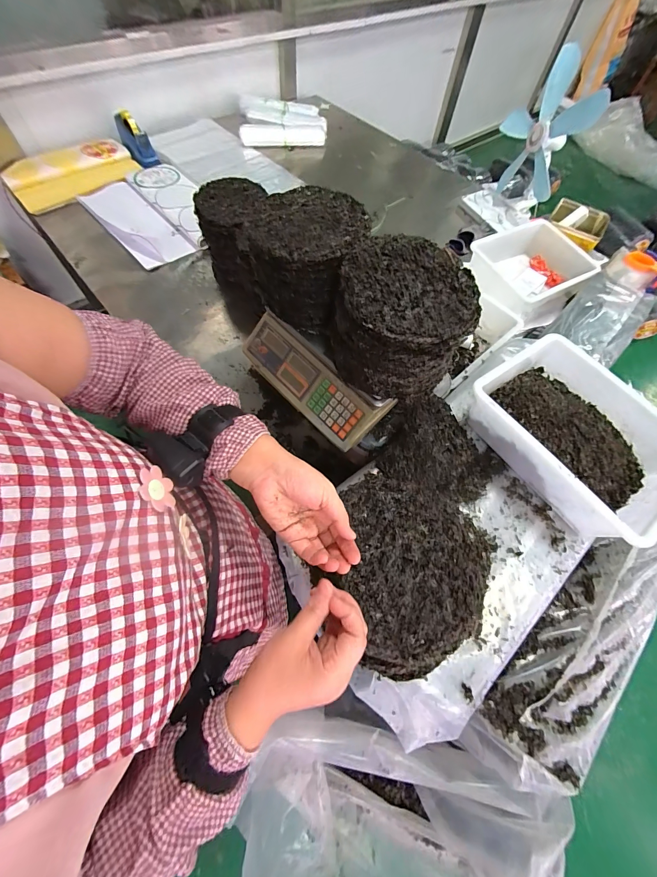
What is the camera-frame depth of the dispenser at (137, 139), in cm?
128.9
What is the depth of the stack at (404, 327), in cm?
53.8
